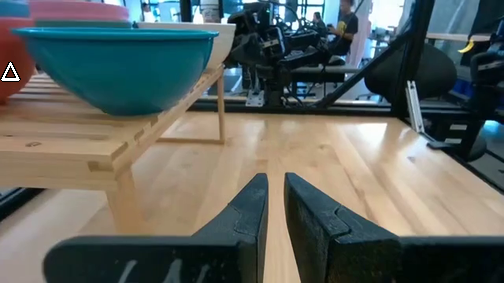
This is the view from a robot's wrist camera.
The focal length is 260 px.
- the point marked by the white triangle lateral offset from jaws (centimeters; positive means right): -21
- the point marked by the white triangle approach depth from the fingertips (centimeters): 12
